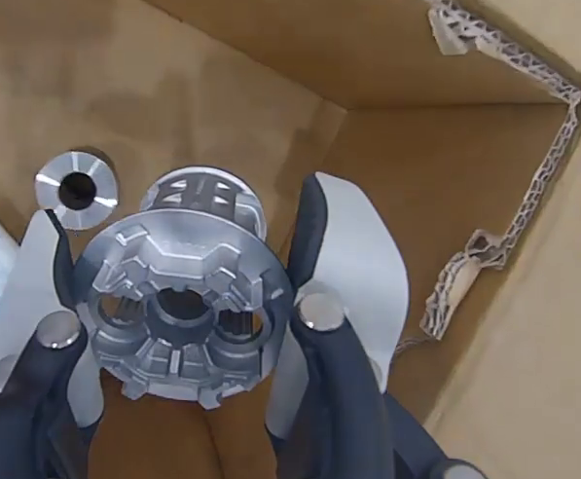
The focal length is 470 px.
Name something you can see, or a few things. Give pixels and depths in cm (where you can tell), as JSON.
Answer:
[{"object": "cast metal hub", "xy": [183, 309]}, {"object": "small steel bushing", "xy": [76, 187], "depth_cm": 22.6}]

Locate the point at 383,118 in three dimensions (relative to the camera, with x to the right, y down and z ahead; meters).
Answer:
(0.049, -0.063, 0.268)

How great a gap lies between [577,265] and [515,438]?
6.0cm

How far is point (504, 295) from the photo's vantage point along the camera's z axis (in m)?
0.170

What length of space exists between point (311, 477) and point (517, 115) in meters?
0.158

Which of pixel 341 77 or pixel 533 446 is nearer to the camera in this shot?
pixel 533 446

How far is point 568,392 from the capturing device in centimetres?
17.6

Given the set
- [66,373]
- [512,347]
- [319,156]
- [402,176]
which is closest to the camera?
[66,373]

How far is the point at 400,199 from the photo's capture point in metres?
0.230

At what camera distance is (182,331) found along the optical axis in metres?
0.111

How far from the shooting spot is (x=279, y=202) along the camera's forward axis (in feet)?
1.008

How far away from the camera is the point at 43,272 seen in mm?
97

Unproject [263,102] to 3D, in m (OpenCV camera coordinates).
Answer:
(-0.018, -0.079, 0.287)

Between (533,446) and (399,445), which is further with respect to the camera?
(533,446)

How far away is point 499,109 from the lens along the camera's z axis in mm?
196

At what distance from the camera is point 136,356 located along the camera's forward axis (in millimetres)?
111

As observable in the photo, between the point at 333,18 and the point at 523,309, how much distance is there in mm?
120

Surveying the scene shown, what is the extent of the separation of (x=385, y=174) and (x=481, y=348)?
0.339 ft
